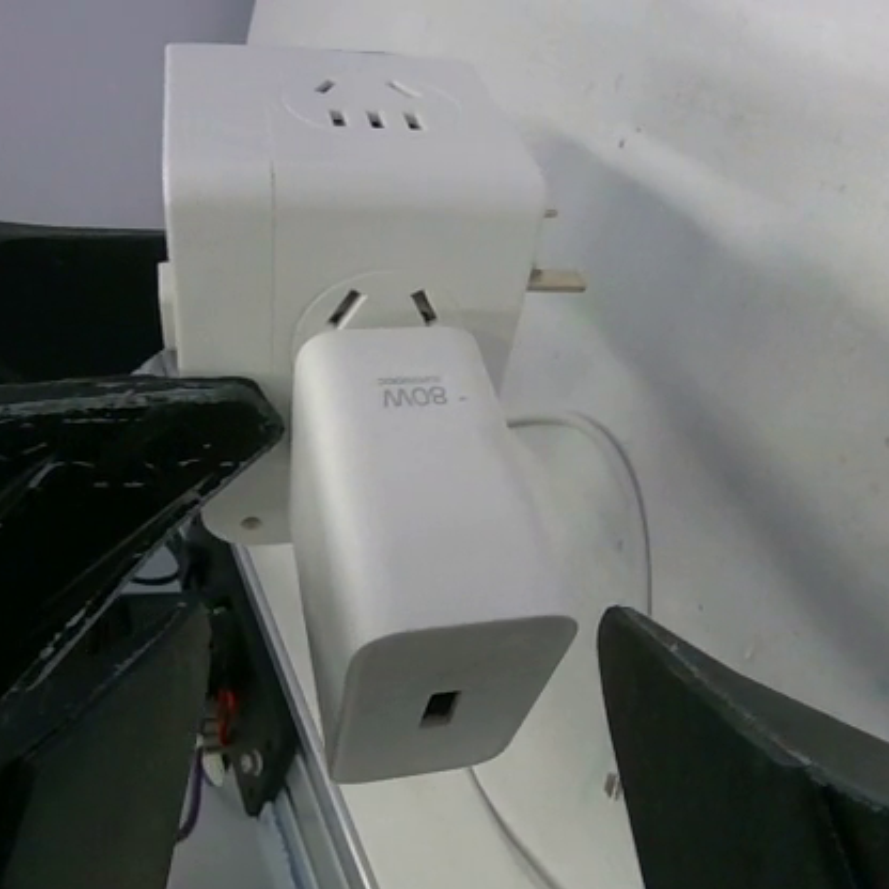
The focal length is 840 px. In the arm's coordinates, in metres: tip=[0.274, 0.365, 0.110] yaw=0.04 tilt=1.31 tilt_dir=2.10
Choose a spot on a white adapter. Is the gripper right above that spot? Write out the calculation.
White adapter: at (443, 629)
Spot straight below the gripper: (755, 631)
Error right in the picture: about 0.042 m, ignoring height (the point only appears left of the landing spot because of the viewpoint)
Error up in the picture: about -0.002 m
Picture right, in the arm's axes = (cos(yaw), sin(yaw)) = (cos(0.04), sin(0.04)) = (0.999, 0.040)
Picture up, in the arm's axes = (-sin(yaw), cos(yaw)) = (-0.040, 0.999)
Move = error right * picture right + error up * picture up = 0.042 * (0.999, 0.040) + (-0.002) * (-0.040, 0.999) = (0.042, 0.000) m
Target = tip + move = (0.274, 0.365) + (0.042, 0.000) = (0.316, 0.365) m
Length of the move = sqrt(0.042^2 + 0.000^2) = 0.042 m
Lined up (within 0.02 m)? 0.042 >= 0.02, so no
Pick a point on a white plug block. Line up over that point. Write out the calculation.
White plug block: at (353, 191)
Spot straight below the gripper: (755, 631)
Error right in the picture: about 0.027 m, ignoring height (the point only appears left of the landing spot because of the viewpoint)
Error up in the picture: about 0.063 m
Picture right, in the arm's axes = (cos(yaw), sin(yaw)) = (cos(0.04), sin(0.04)) = (0.999, 0.040)
Picture up, in the arm's axes = (-sin(yaw), cos(yaw)) = (-0.040, 0.999)
Move = error right * picture right + error up * picture up = 0.027 * (0.999, 0.040) + 0.063 * (-0.040, 0.999) = (0.024, 0.064) m
Target = tip + move = (0.274, 0.365) + (0.024, 0.064) = (0.298, 0.429) m
Length of the move = sqrt(0.024^2 + 0.064^2) = 0.068 m
Already lined up (within 0.02 m)? 0.068 >= 0.02, so no
